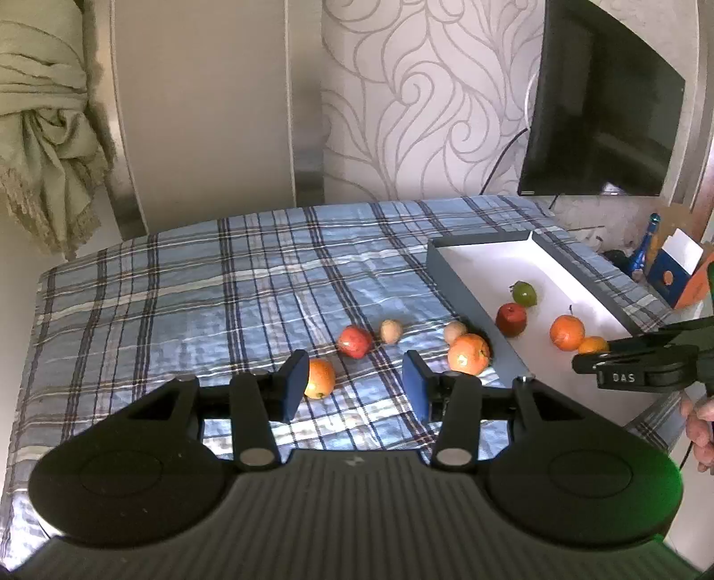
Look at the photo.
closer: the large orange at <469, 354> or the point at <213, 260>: the large orange at <469, 354>
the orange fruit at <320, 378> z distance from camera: 25.8 centimetres
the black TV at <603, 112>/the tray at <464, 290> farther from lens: the black TV
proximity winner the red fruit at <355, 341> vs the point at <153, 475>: the point at <153, 475>
